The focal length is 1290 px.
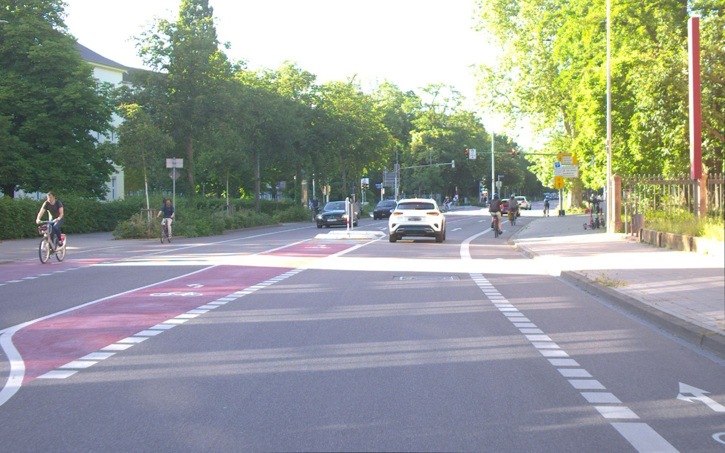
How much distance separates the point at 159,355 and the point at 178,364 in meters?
0.74

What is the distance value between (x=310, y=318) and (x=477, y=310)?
2639 mm

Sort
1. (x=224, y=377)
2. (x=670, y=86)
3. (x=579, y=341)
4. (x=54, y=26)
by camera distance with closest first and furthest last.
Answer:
(x=224, y=377) < (x=579, y=341) < (x=670, y=86) < (x=54, y=26)

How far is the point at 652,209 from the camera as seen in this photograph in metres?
44.3

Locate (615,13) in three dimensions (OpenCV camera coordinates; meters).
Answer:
(10.33, -8.36, 52.34)

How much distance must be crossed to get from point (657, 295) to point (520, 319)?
10.0 feet

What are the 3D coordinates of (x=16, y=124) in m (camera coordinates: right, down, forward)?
(-15.88, -4.47, 59.85)

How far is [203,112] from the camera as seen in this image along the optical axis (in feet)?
201

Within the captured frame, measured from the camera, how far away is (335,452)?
7.88m

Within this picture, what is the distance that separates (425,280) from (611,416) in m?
15.2

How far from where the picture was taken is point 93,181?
212 feet

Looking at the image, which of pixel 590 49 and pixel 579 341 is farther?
pixel 590 49

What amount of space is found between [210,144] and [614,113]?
80.5ft

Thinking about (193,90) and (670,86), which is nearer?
(670,86)

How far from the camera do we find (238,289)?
841 inches

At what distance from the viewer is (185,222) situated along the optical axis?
165 ft

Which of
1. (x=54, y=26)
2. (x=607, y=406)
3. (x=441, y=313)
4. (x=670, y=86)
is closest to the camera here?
(x=607, y=406)

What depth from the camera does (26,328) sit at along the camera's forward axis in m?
15.0

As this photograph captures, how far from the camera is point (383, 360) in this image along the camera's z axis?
12340 millimetres

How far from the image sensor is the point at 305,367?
38.5 feet

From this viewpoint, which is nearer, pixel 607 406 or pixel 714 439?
pixel 714 439

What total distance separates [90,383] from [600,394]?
417cm

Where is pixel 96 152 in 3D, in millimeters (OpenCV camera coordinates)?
(-13426, -3532, 65937)
